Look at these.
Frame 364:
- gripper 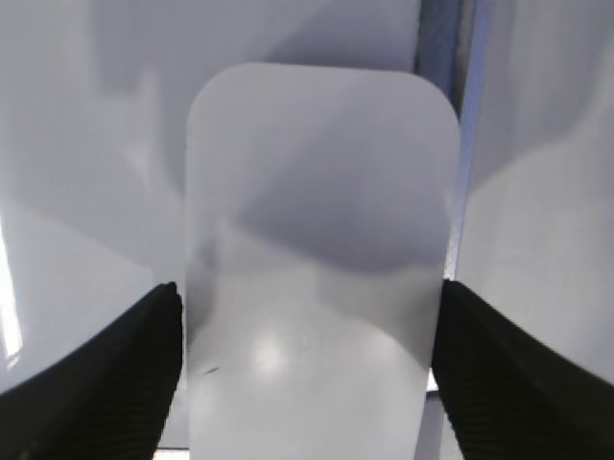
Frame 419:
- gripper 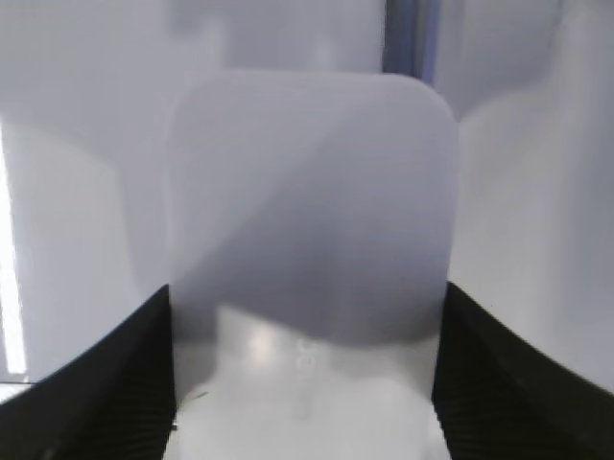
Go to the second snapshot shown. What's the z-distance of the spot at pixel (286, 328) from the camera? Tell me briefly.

10.6cm.

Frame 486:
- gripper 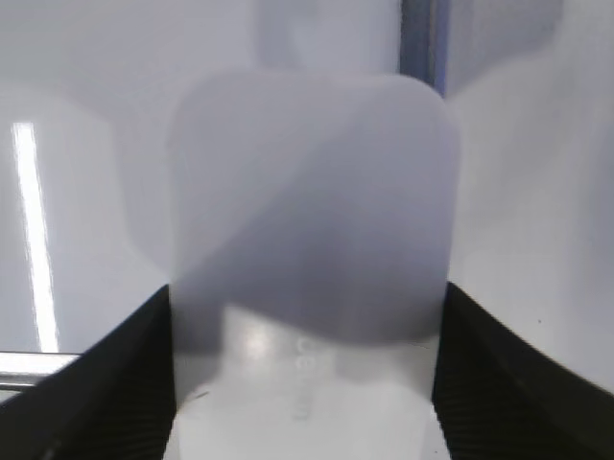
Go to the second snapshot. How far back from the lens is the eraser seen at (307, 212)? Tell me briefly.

Somewhere near 10.1cm.

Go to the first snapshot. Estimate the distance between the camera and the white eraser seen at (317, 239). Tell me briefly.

Around 10.6cm.

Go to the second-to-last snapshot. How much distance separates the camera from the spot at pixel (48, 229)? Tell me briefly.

Approximately 18.5cm.

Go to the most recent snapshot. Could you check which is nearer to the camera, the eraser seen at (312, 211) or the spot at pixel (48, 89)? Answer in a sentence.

It's the eraser seen at (312, 211).

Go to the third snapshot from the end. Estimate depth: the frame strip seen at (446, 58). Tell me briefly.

Estimated at 12.6cm.

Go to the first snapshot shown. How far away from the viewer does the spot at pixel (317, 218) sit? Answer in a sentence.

It's roughly 10.5cm from the lens.

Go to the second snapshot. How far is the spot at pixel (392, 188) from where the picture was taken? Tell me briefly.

10.2cm, roughly.

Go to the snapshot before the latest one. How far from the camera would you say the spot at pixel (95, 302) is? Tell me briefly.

Looks like 19.2cm.

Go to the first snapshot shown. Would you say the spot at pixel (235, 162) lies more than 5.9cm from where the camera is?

yes

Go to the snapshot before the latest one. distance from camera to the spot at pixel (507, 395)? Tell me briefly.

Estimated at 7.6cm.

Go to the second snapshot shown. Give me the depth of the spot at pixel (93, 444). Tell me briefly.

Depth: 6.6cm.

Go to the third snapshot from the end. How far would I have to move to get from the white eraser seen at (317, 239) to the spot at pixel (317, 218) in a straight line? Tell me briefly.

Roughly 0.5cm.

